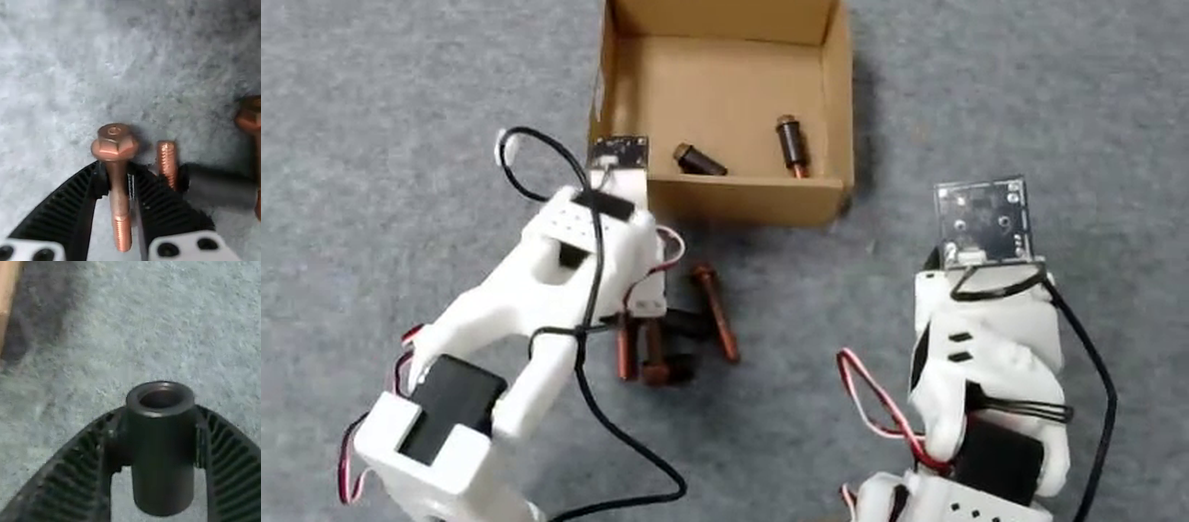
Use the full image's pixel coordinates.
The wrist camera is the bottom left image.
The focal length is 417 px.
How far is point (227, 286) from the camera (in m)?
0.353
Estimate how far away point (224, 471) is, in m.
0.104
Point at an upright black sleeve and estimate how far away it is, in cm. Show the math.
Location: (161, 451)
Edge pixels: (152, 514), (157, 381)
Apparent size = sqrt((157 - 152)**2 + (514 - 381)**2) = 133 px
True size ~ 4.2 cm
Depth = focal length * true size / apparent size = 417 * 4.2 / 133 = 13.2 cm
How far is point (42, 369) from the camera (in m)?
0.260
